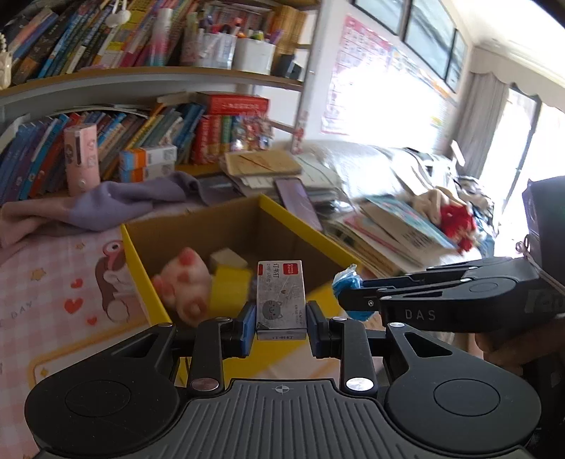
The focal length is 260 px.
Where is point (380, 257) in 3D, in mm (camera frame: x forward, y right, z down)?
(523, 199, 28)

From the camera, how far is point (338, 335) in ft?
0.33

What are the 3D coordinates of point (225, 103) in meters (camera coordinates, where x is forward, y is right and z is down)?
(0.709, -0.179, -0.425)

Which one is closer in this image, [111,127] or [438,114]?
[111,127]

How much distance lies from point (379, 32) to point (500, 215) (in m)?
2.86

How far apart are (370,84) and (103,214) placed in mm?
1549

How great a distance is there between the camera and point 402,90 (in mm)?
1566

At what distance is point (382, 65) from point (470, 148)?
2318 millimetres

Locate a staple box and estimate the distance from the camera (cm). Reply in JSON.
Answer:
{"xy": [281, 298], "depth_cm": 15.4}

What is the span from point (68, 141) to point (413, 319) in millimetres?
655

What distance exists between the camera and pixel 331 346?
0.10 m

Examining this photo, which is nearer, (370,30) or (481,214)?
(370,30)

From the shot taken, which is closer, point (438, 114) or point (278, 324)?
point (278, 324)

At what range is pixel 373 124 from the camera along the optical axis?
1543mm

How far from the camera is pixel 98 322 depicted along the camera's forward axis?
294 millimetres

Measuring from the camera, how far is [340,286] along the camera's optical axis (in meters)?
0.22

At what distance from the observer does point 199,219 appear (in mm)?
383

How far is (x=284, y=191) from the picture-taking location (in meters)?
0.60
